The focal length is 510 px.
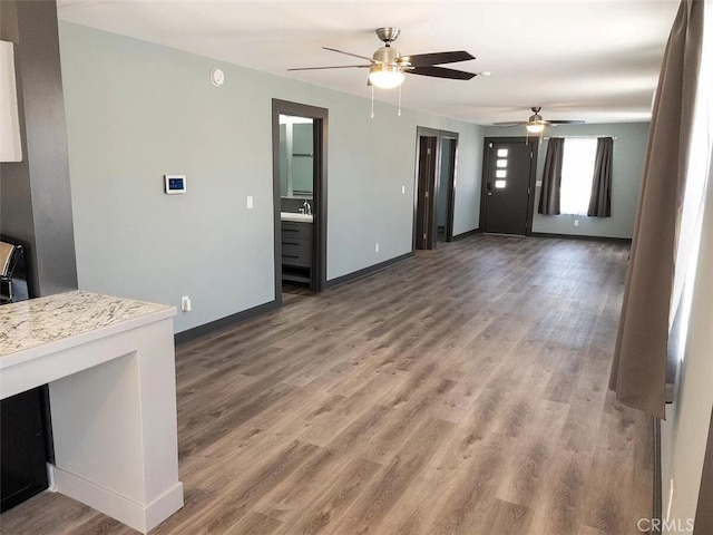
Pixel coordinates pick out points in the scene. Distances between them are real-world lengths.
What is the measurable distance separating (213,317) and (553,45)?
3491 millimetres

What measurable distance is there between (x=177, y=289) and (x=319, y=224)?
7.06ft

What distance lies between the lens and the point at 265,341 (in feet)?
14.5

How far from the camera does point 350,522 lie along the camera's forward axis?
2213 millimetres

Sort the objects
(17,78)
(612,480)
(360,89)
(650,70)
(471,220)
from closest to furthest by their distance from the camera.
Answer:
(17,78) < (612,480) < (650,70) < (360,89) < (471,220)

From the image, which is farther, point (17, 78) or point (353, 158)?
point (353, 158)

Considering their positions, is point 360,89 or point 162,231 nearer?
point 162,231

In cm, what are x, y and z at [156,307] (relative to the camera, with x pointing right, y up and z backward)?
(-83, -16, -213)

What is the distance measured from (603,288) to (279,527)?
5720 mm

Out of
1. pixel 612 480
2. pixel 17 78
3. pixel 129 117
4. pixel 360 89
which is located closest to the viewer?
pixel 17 78

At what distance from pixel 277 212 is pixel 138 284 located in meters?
1.75

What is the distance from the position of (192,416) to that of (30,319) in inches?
54.2

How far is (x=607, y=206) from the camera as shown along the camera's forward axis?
10.5m

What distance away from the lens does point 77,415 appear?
88.6 inches

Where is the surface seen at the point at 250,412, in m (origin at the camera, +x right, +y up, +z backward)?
(-0.66, -0.90, -3.17)

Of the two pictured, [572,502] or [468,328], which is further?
[468,328]

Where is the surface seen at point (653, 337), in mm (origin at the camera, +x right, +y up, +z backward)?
(1198, -281, -2074)

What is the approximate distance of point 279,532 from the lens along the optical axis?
2139mm

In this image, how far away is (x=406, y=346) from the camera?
14.6 ft

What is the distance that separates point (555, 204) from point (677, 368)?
9344mm

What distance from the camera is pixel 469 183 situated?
10859mm

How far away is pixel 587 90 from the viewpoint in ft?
18.8

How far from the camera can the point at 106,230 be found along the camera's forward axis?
357cm
